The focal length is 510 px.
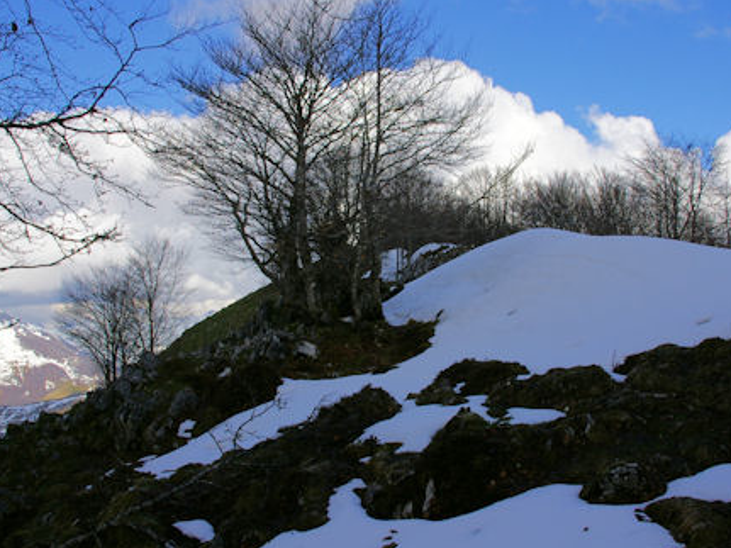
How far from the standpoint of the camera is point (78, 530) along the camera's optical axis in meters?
5.83

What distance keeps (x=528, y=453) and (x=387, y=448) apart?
185 centimetres

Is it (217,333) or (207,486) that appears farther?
(217,333)

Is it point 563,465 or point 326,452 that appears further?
point 326,452

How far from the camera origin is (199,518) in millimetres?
5897

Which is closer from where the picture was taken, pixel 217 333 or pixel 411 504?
pixel 411 504

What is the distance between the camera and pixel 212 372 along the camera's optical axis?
1189 cm

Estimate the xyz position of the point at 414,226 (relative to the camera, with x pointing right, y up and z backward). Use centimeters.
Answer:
(149, 144, -1511)

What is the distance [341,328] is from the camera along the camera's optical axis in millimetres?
14025

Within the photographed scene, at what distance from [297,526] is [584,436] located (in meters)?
3.06

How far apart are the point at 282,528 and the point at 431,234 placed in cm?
1030

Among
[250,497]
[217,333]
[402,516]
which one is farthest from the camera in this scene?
[217,333]

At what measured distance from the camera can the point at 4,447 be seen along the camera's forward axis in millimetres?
11813

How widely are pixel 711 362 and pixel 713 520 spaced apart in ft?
11.7

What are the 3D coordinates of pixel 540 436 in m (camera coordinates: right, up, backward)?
(1.88, -1.74, -5.41)

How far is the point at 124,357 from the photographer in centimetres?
3049

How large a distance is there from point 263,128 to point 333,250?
3.94 metres

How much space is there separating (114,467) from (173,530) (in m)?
4.62

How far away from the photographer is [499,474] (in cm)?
500

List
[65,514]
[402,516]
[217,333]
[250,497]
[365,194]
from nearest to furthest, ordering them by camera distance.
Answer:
[402,516], [250,497], [65,514], [365,194], [217,333]

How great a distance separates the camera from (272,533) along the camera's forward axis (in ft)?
17.1

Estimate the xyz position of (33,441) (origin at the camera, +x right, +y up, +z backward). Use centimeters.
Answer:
(-702, -354, -1134)

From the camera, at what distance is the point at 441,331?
12.7m
